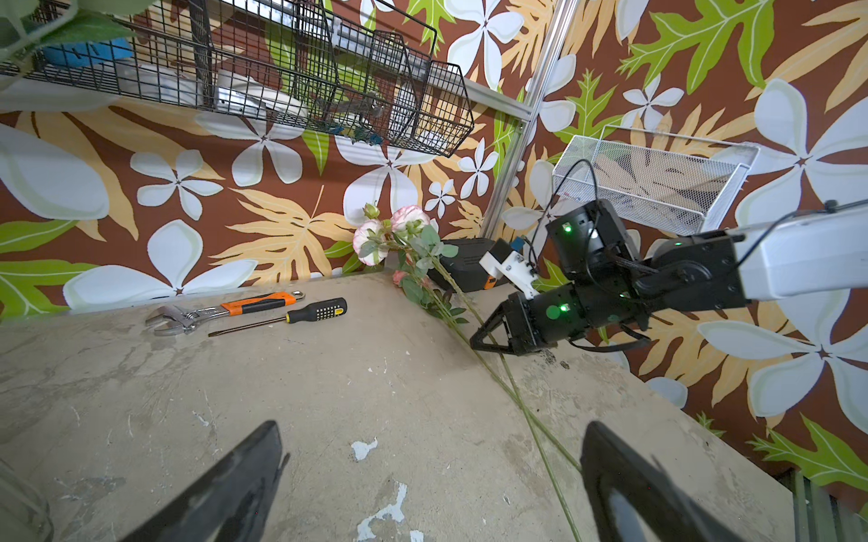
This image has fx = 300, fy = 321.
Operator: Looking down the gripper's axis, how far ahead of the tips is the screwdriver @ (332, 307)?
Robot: 0.353 meters
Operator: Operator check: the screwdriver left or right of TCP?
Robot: Left
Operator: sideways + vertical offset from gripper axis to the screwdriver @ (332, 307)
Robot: Left 0.162 meters and down 0.190 meters
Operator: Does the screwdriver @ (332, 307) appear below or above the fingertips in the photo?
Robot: Above
